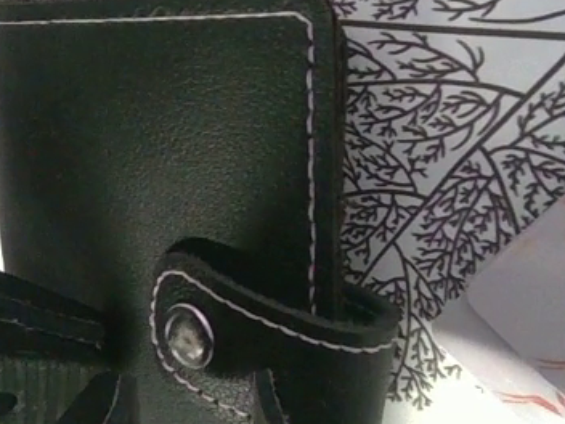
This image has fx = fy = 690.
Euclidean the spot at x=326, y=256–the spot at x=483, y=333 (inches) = 1
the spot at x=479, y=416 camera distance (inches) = 4
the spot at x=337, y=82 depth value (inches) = 4
